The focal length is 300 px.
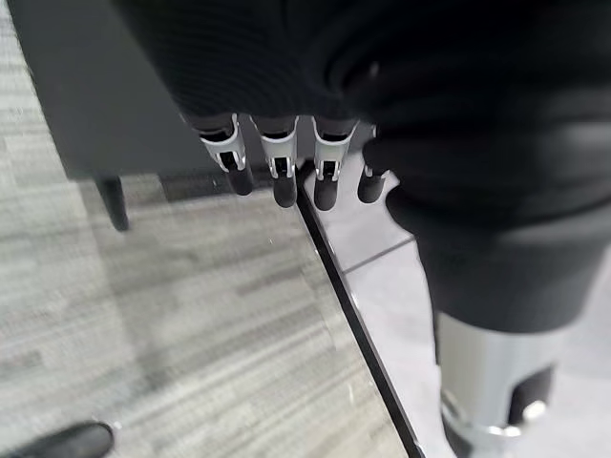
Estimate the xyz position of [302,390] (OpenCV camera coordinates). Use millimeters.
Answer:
(-22, 313, 648)

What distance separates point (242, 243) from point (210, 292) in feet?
0.442

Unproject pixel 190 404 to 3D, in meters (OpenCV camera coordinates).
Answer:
(-0.223, 0.289, 0.549)

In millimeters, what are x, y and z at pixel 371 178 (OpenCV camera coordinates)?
(31, -35, 154)

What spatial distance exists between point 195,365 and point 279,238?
0.337m

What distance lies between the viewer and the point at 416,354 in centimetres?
65.8

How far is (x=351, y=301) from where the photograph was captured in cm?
78.5

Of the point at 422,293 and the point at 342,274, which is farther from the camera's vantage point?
the point at 342,274

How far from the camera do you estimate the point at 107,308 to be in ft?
1.779

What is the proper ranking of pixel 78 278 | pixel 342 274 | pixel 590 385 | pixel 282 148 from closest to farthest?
pixel 282 148
pixel 590 385
pixel 78 278
pixel 342 274

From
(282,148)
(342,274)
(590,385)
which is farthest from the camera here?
(342,274)

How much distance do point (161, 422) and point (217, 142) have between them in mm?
567

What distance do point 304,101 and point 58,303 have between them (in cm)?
62.7

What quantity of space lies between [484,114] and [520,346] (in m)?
0.049

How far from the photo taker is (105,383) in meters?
0.508

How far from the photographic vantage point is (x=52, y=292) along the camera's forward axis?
1.690 feet

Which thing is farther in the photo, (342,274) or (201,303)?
(342,274)

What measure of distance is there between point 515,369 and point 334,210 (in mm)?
729

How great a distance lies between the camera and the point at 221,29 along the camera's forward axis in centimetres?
6.1

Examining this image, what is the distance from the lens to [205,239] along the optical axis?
0.665 m

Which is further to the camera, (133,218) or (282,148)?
(133,218)

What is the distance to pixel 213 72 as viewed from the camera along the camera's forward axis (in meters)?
0.074

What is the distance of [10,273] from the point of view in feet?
1.637
